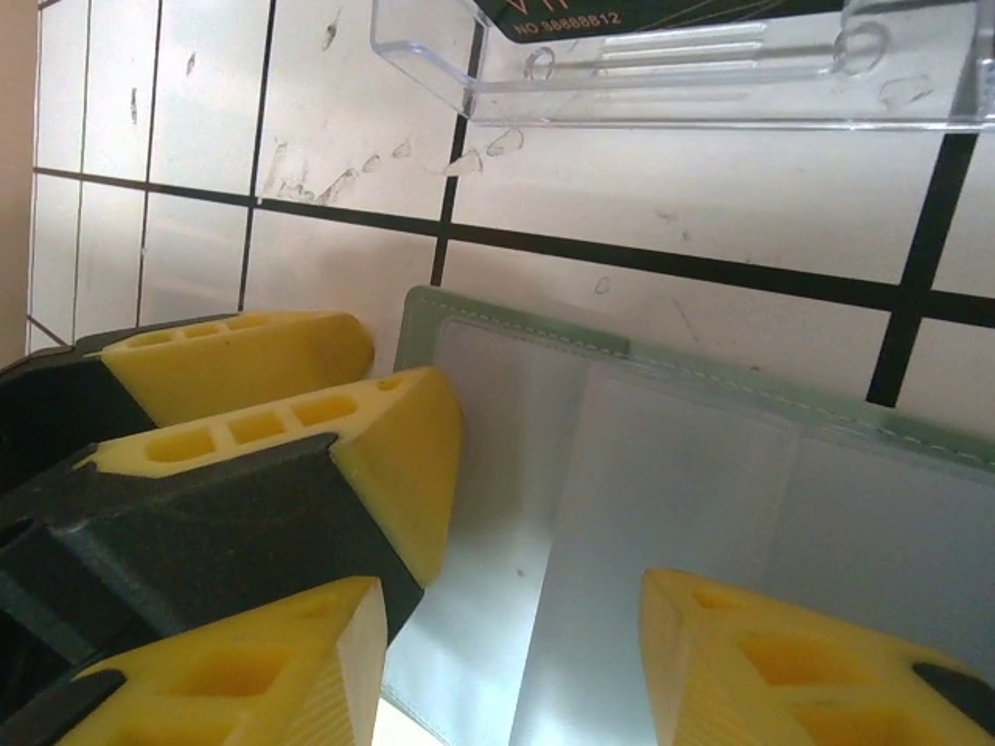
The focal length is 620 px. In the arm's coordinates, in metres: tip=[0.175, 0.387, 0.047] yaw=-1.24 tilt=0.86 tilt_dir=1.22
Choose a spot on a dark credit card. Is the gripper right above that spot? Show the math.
Dark credit card: at (526, 22)
Where the gripper would land: (619, 564)
Gap right in the image: about -0.012 m
Gap up in the image: about 0.106 m
Image right, in the arm's axes = (cos(yaw), sin(yaw)) = (cos(-1.24), sin(-1.24)) = (0.325, -0.946)
Image up, in the arm's axes = (-sin(yaw), cos(yaw)) = (0.946, 0.325)
Move = gap right * image right + gap up * image up = -0.012 * (0.325, -0.946) + 0.106 * (0.946, 0.325) = (0.096, 0.046) m
New position = tip + move = (0.175, 0.387) + (0.096, 0.046) = (0.271, 0.433) m
Length of the move = sqrt(0.096^2 + 0.046^2) = 0.106 m
Lined up (within 0.02 m)? 0.106 >= 0.02, so no
